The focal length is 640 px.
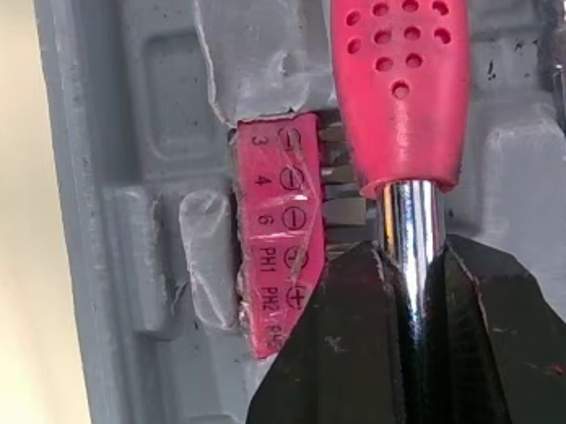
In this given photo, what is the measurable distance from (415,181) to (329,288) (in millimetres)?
26

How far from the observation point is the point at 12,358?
161 mm

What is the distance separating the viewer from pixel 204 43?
12.5cm

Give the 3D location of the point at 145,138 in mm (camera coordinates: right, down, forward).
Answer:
(-28, -15, 134)

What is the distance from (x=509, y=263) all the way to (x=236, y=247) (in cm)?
6.6

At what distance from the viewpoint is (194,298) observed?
0.438 feet

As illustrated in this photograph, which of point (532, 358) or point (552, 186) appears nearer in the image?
point (532, 358)

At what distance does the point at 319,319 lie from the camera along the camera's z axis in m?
0.072

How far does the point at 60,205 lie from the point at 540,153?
9.7 centimetres

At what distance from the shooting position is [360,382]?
0.205ft

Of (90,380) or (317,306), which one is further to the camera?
(90,380)

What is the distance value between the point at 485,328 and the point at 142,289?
0.280 ft

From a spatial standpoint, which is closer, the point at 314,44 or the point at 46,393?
the point at 314,44

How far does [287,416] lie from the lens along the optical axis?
0.064 metres

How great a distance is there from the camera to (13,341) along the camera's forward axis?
160 mm

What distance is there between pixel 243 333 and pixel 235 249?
0.058ft

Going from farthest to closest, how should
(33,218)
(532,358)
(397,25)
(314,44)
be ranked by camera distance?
(33,218), (314,44), (397,25), (532,358)

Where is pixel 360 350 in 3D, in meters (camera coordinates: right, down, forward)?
(0.008, 0.014, 0.066)

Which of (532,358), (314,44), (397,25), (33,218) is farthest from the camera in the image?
(33,218)

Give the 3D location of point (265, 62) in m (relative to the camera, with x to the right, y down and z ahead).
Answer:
(-0.003, -0.029, 0.125)

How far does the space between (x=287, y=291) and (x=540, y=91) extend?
0.202 feet

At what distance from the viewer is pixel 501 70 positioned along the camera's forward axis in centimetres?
11.5

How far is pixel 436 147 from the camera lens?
0.094 meters
